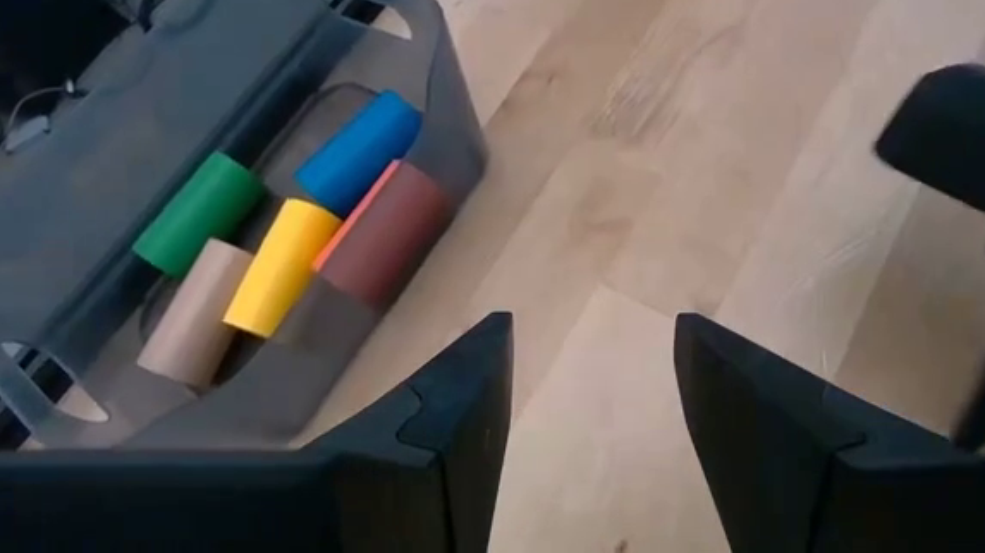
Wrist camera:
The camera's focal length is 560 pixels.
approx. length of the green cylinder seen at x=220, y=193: 6 cm
